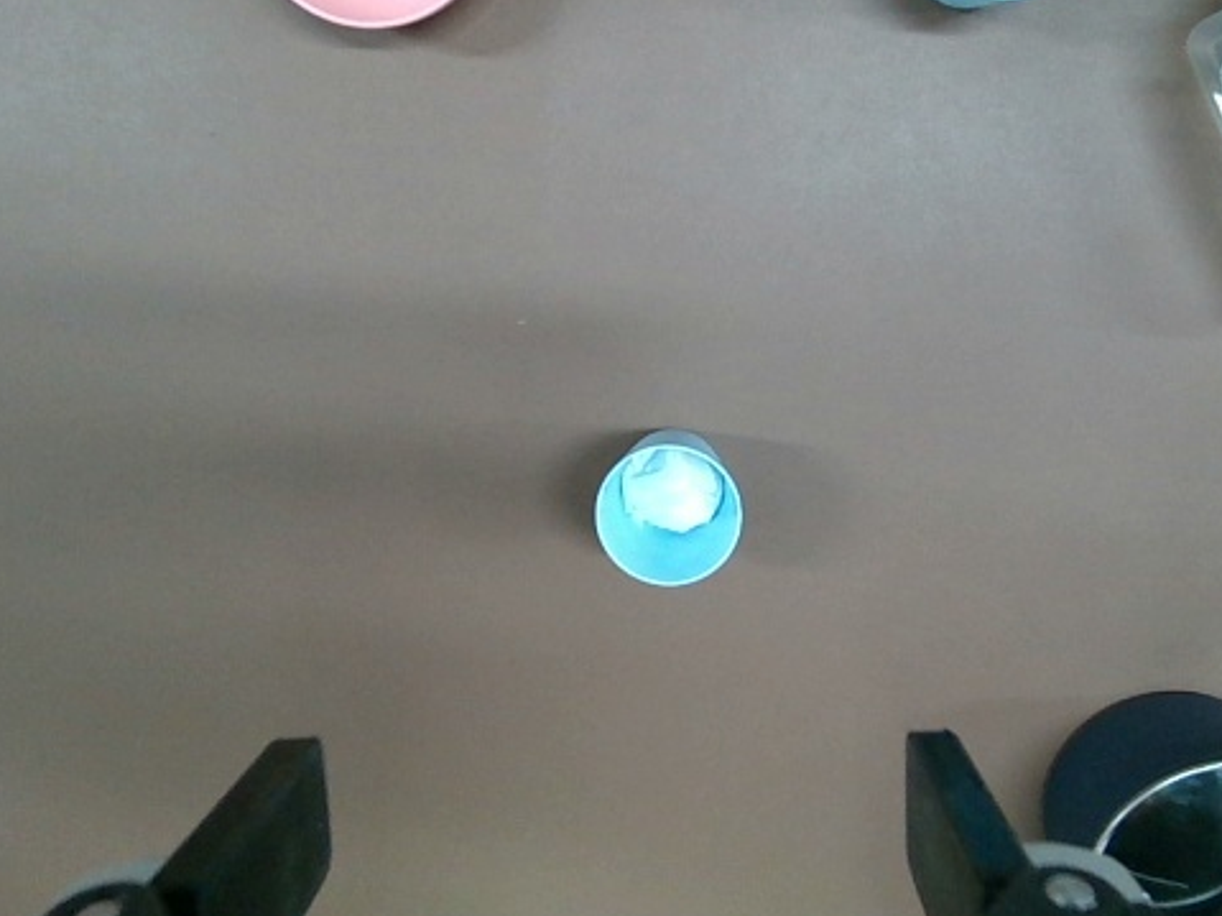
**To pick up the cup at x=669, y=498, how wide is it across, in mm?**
Somewhere near 83 mm.

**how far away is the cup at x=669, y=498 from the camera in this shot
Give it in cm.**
Close to 57.8 cm.

